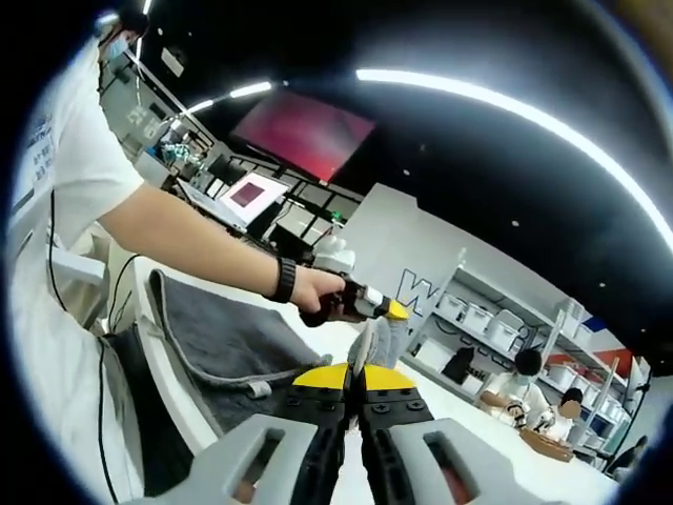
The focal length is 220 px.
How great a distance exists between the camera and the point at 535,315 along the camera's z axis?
1735mm

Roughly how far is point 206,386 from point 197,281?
0.967ft

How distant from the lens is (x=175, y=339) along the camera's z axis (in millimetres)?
178

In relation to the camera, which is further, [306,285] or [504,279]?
[504,279]

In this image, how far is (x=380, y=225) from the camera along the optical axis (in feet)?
10.303

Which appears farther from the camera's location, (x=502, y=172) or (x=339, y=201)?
(x=339, y=201)

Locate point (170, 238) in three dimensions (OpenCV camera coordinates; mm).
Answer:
(-202, -27, 192)

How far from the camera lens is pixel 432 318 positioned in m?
2.659

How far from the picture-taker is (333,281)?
34.3cm

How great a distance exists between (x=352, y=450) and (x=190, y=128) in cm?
628.4

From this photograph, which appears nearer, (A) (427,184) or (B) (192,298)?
(B) (192,298)

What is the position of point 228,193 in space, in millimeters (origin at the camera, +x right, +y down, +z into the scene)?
(-550, -317, 877)

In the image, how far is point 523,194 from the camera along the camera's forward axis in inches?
69.63

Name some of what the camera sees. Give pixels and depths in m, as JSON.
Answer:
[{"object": "grey towel", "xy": [226, 342], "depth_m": 0.259}, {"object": "white bench", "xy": [191, 407], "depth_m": 0.127}]

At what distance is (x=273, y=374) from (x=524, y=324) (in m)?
3.089

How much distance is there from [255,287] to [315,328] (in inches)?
18.66

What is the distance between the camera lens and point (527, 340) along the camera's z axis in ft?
6.873

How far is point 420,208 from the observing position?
3.243 m
